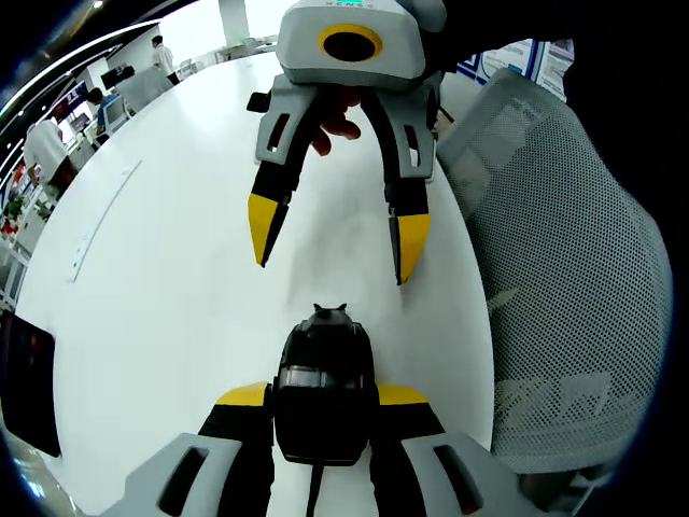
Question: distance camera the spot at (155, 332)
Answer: Roughly 0.170 m

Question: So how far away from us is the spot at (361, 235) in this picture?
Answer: Roughly 0.221 m

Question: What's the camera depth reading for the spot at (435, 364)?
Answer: Roughly 0.165 m

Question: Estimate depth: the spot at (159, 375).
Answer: Roughly 0.151 m

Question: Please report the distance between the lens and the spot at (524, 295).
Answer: Roughly 0.166 m

